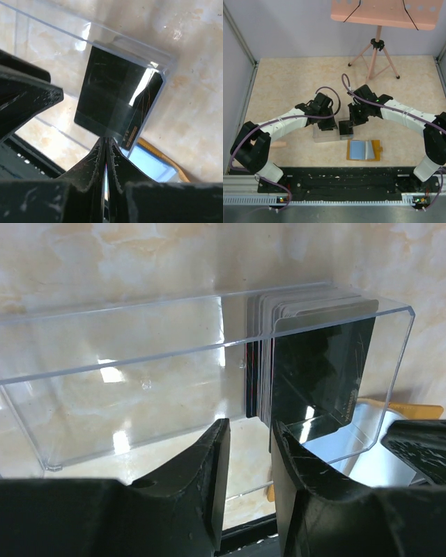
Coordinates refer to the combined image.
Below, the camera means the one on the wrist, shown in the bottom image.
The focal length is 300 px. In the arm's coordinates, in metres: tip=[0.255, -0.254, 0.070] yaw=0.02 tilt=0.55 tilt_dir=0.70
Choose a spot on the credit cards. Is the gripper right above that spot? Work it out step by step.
Credit cards: pixel (317, 369)
Spot straight below the gripper: (210, 380)
Offset right in the picture ~ 0.049 m
Offset up in the picture ~ 0.017 m
Picture right, in the arm's axes = (cos(yaw), sin(yaw)) = (cos(0.02), sin(0.02)) = (1.000, 0.020)
Picture up, in the arm's axes = (-sin(yaw), cos(yaw)) = (-0.020, 1.000)
Move = offset right * picture right + offset up * picture up = 0.049 * (1.000, 0.020) + 0.017 * (-0.020, 1.000) = (0.049, 0.018) m
Goal = tip + move = (0.255, -0.254) + (0.049, 0.018) = (0.304, -0.236) m
Length of the move = sqrt(0.049**2 + 0.018**2) = 0.052 m
Lined up (within 0.02 m)? 0.052 >= 0.02, so no
